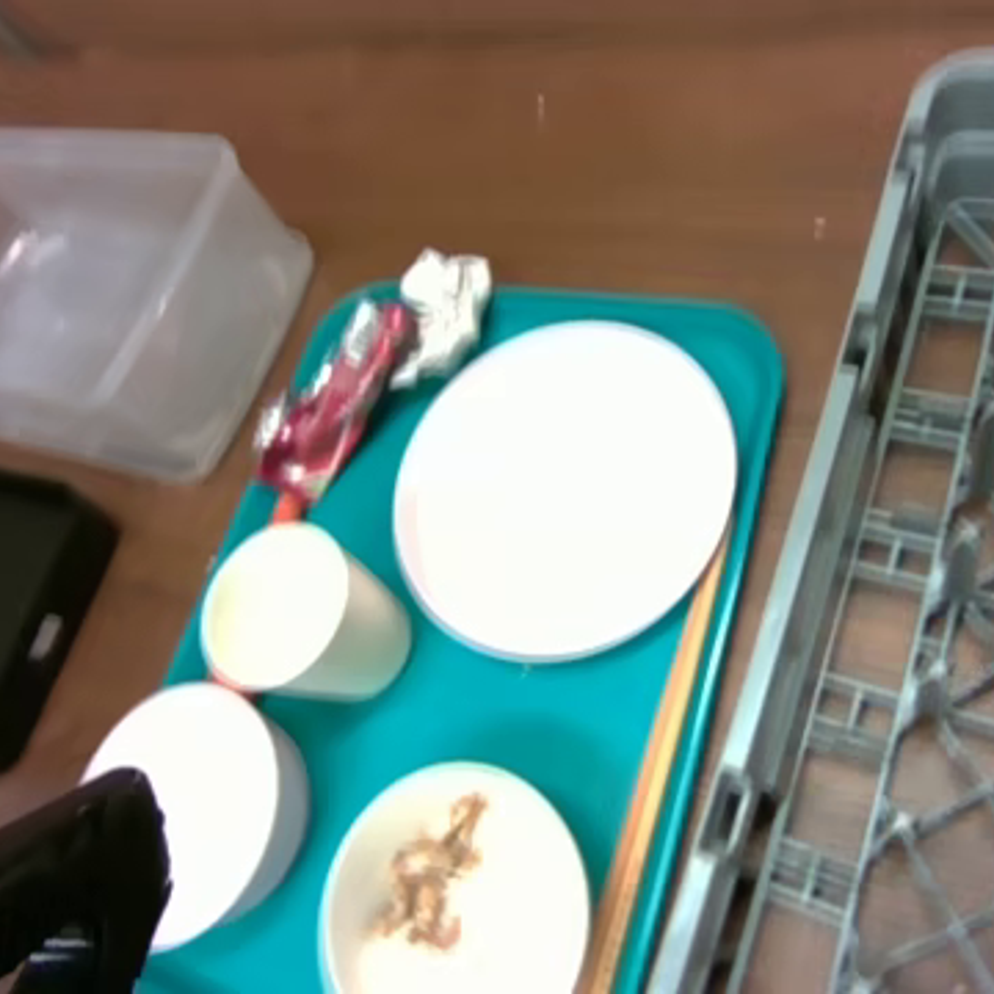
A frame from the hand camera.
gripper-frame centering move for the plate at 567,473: 1.3 centimeters left, 12.3 centimeters down
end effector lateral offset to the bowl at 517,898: 3.1 centimeters left
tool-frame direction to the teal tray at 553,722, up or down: down
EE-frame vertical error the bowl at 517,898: 25.4 centimeters down
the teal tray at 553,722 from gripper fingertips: 35.5 centimeters
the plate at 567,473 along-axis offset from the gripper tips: 37.9 centimeters
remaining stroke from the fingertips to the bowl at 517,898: 21.1 centimeters
